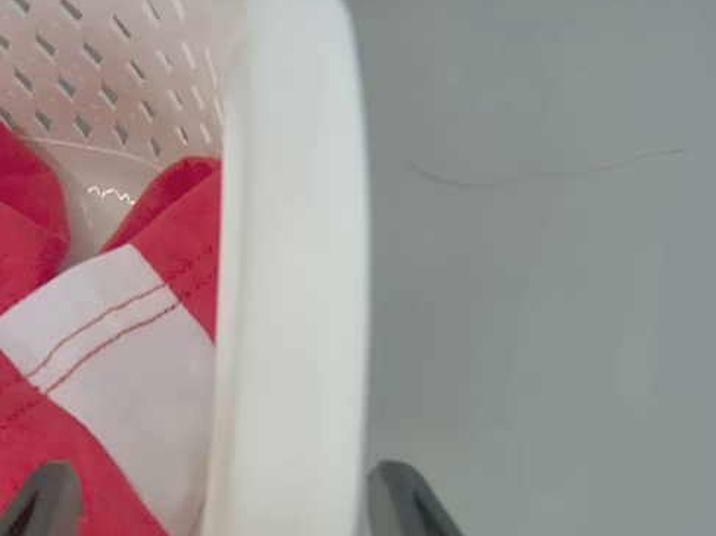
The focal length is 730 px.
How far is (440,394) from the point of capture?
0.212 metres

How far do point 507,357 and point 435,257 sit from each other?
0.035 meters

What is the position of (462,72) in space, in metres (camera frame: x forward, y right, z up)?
(0.225, 0.029, 0.055)

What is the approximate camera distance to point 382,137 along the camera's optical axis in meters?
0.216

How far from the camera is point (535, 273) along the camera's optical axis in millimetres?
218

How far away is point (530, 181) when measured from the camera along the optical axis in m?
0.221

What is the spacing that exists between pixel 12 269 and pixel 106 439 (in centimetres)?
6.1

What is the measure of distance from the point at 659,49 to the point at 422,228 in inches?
3.21

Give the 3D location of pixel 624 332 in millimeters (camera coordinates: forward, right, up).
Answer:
(217, 73, -19)

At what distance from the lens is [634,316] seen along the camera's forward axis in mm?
218

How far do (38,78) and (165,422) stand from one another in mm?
88

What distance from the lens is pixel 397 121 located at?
222mm

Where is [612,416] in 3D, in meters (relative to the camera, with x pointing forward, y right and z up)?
(0.214, 0.070, -0.042)

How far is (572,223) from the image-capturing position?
220mm

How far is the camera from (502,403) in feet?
0.698

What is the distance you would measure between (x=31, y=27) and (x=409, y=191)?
11.3cm

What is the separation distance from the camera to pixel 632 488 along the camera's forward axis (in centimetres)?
21.2
